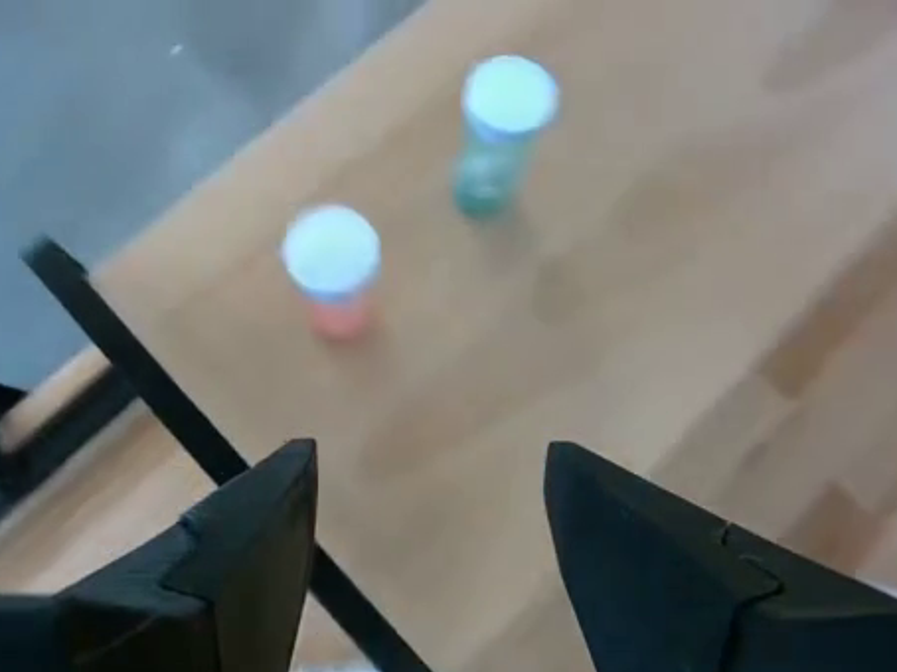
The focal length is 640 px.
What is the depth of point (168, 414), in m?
0.200
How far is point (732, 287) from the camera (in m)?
0.243
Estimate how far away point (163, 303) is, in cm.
24.0
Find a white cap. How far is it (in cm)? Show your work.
Pixel: (330, 250)
Edges: (283, 252), (378, 252)
Apparent span = 378 - 283 = 95 px
Actual span ≈ 2.7 cm
Depth = focal length * actual span / apparent span = 640 * 2.7 / 95 = 18.2 cm
